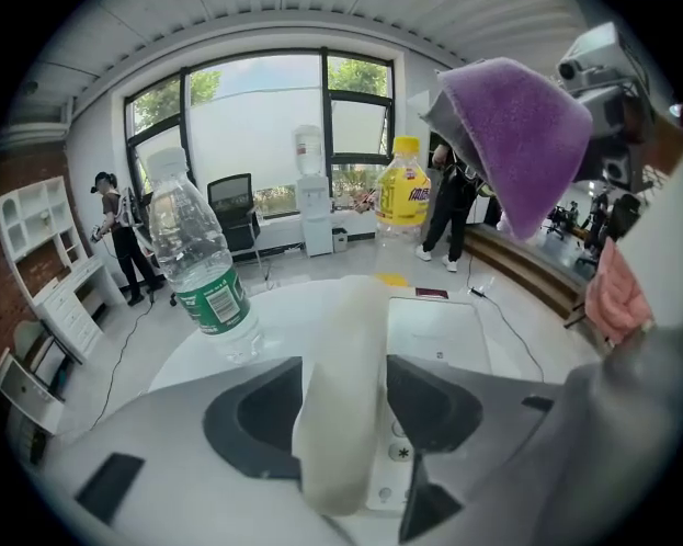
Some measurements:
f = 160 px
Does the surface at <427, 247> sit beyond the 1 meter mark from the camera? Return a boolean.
True

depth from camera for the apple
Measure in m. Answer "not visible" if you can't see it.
not visible

